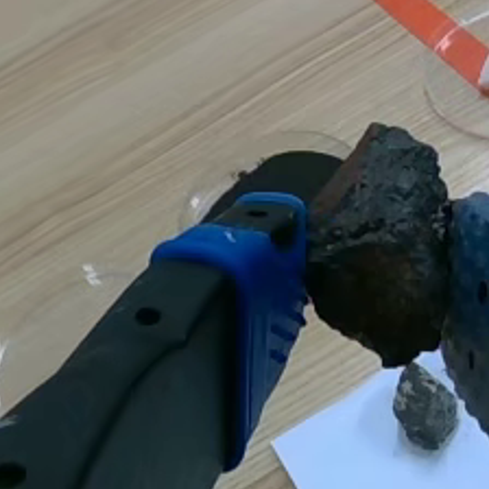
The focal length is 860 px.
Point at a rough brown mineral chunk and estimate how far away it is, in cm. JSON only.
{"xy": [380, 219], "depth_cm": 12.6}
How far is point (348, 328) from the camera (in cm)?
13.3
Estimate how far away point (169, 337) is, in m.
0.097
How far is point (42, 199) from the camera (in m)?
0.428
